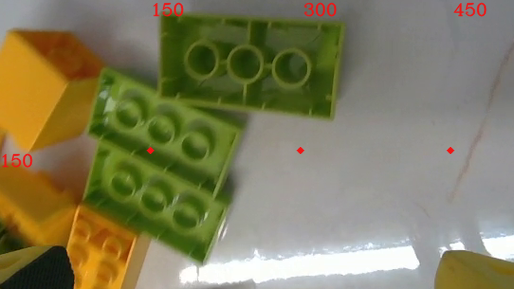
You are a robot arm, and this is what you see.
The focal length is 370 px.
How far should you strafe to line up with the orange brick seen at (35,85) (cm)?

left by 8.2 centimetres

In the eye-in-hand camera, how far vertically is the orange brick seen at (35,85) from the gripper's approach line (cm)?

up by 2.5 centimetres

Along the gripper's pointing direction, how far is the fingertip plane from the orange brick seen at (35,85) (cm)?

6.4 centimetres

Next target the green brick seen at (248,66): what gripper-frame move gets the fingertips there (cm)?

left by 0.1 centimetres, then up by 3.3 centimetres, then forward by 6.4 centimetres

